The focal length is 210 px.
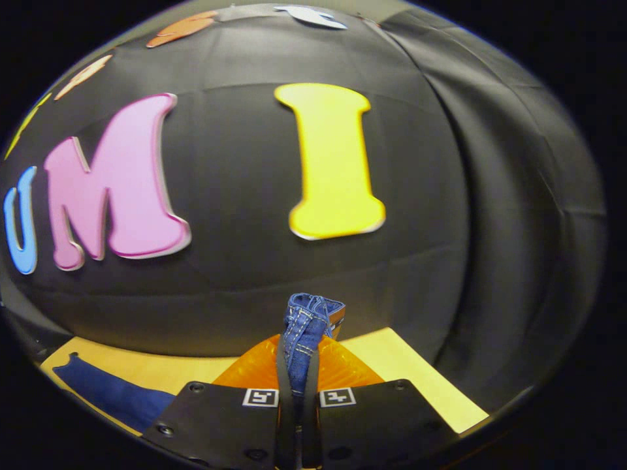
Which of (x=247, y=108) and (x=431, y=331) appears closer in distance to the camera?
(x=247, y=108)

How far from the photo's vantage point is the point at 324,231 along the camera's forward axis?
368 mm

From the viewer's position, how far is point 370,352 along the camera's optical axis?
411 mm

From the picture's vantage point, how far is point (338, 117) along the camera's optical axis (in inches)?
13.20

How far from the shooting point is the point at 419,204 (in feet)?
1.351

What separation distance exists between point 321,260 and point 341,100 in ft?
1.187

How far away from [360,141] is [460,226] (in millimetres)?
367

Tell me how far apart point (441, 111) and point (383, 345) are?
707 millimetres

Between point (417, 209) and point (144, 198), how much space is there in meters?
0.528

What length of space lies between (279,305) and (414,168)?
0.435 m

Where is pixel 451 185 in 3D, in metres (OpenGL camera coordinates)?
(0.348, 0.142, -0.427)

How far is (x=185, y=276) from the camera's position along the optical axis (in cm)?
32.4

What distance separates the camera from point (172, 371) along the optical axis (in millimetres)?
328

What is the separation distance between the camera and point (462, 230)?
0.466 metres

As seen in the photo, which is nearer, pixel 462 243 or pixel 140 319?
pixel 140 319

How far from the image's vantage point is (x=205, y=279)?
13.24 inches

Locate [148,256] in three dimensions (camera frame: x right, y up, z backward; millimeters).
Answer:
(-291, -43, -285)

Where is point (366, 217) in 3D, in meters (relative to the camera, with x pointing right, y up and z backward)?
(0.101, 0.039, -0.386)

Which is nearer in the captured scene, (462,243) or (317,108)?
(317,108)

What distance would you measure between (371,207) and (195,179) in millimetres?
317

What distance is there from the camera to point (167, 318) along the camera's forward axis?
0.338 metres
